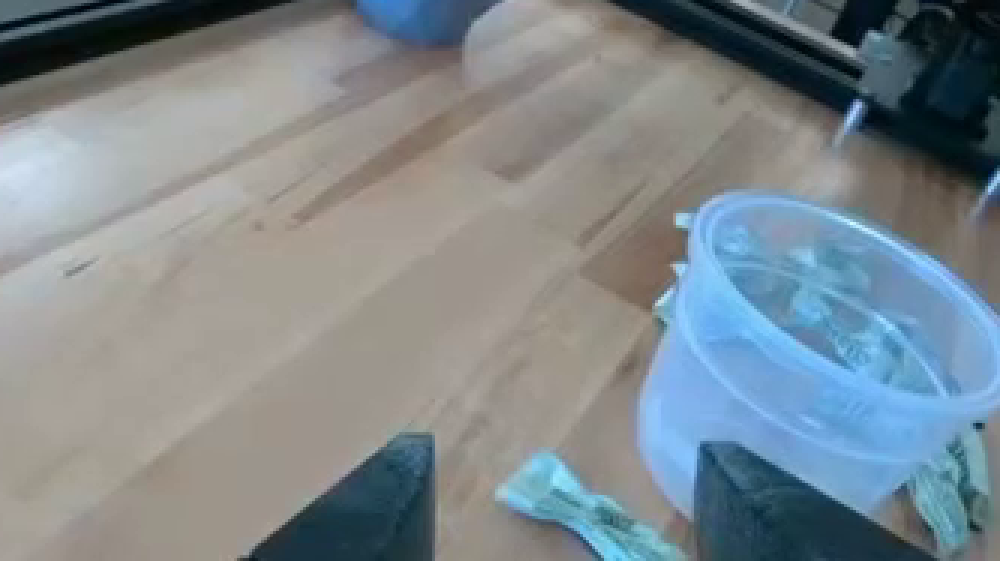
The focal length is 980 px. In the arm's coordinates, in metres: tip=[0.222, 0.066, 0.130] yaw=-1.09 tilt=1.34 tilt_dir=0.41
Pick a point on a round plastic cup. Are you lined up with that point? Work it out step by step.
Round plastic cup: at (839, 301)
Spot straight below the gripper: below the picture
Error right in the picture ≈ 0.140 m
Error up in the picture ≈ 0.211 m
Picture right, in the arm's axes = (cos(yaw), sin(yaw)) = (cos(-1.09), sin(-1.09)) = (0.462, -0.887)
Picture up, in the arm's axes = (-sin(yaw), cos(yaw)) = (0.887, 0.462)
Move = error right · picture right + error up · picture up = 0.140 · (0.462, -0.887) + 0.211 · (0.887, 0.462) = (0.252, -0.027) m
Goal = tip + move = (0.222, 0.066) + (0.252, -0.027) = (0.474, 0.039) m
Distance to move = √(0.252² + (-0.027)²) = 0.253 m
Lined up (within 0.02 m)? 0.253 ≥ 0.02, so no
